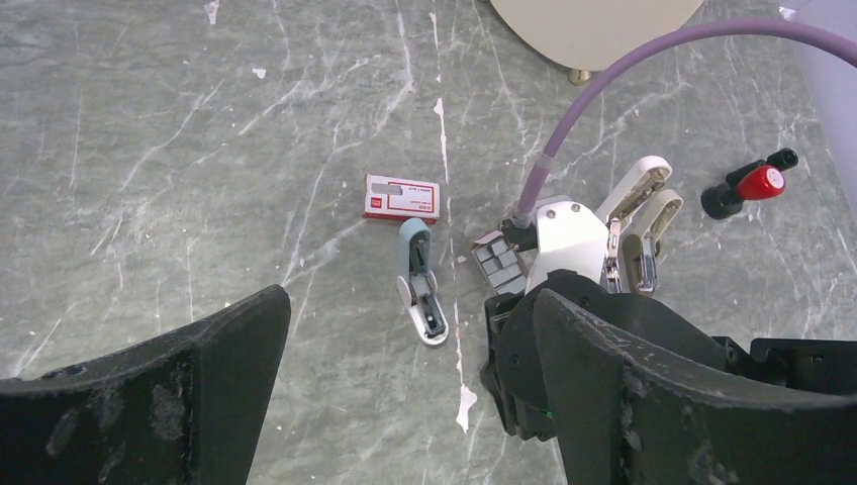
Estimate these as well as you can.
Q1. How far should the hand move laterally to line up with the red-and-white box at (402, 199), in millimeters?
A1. left: 18 millimeters

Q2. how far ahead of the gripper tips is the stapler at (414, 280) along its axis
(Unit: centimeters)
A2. 13.1 centimeters

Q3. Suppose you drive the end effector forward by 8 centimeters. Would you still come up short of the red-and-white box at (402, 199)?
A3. yes

